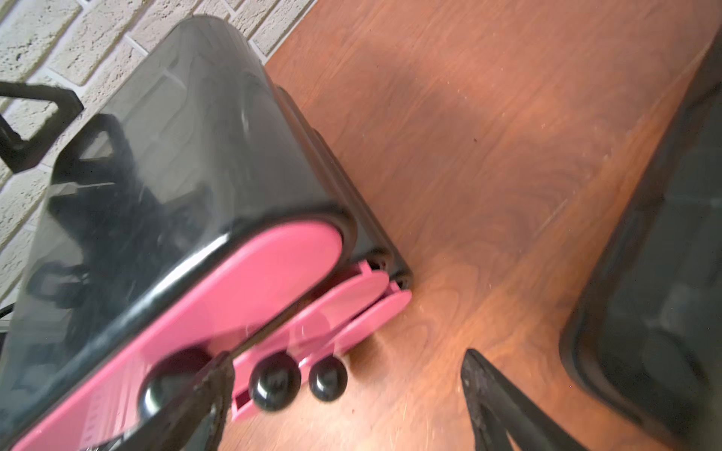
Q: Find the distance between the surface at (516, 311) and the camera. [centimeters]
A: about 18.8 centimeters
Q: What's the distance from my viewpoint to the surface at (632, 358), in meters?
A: about 0.104 meters
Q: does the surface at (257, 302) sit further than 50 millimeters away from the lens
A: yes
